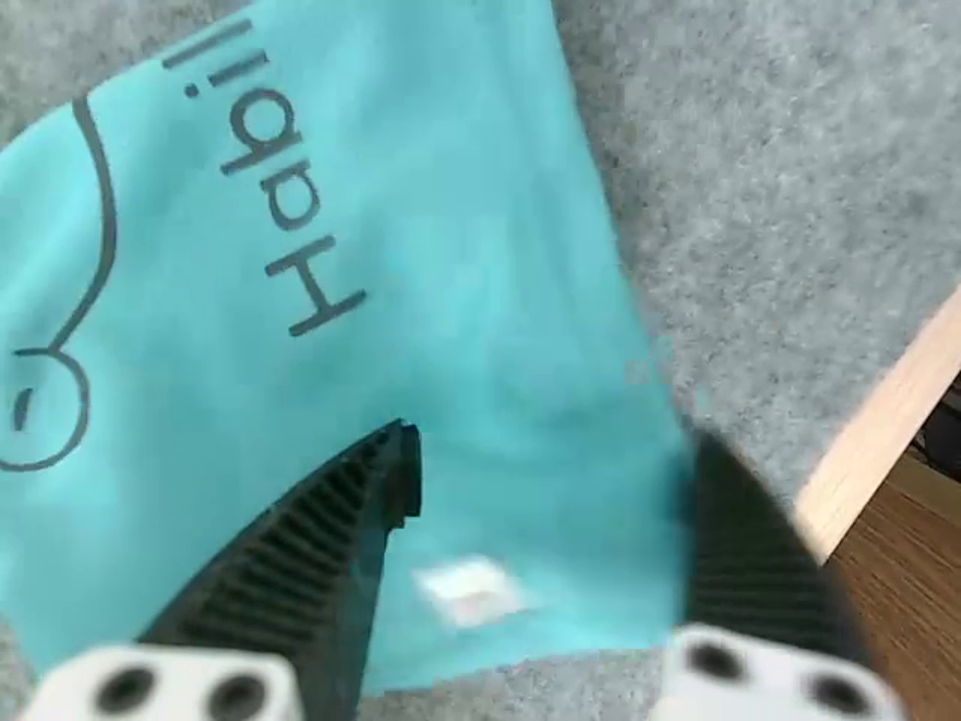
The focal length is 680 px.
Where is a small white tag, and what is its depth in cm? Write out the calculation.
Location: (464, 589)
Opposite edges: (433, 605), (516, 577)
Size in pixels = √((516 - 433)² + (605 - 577)²) = 88 px
True size ≈ 2.1 cm
Depth = focal length · true size / size in pixels = 680 · 2.1 / 88 = 16.2 cm
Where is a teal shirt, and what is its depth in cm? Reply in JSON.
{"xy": [377, 301], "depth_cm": 14.3}
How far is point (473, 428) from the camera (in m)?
0.148
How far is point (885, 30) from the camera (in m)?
0.155
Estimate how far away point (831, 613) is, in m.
0.088
